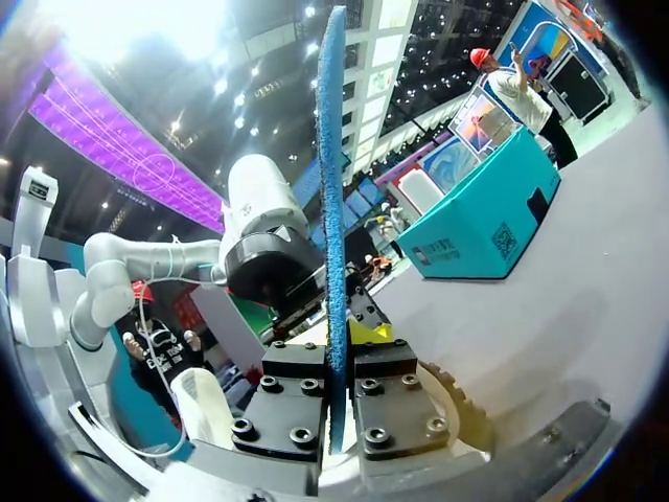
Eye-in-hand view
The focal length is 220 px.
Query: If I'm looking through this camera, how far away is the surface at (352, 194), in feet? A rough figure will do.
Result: roughly 28 ft
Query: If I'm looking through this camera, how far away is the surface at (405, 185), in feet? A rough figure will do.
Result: roughly 26 ft
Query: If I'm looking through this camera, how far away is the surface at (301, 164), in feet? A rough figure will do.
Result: roughly 26 ft
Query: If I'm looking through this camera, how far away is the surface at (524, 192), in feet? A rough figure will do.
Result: roughly 1 ft
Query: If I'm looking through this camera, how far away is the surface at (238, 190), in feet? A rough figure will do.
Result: roughly 1 ft
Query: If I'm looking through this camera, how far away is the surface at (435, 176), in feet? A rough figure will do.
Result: roughly 25 ft
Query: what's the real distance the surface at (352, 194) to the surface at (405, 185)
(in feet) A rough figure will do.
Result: roughly 7 ft
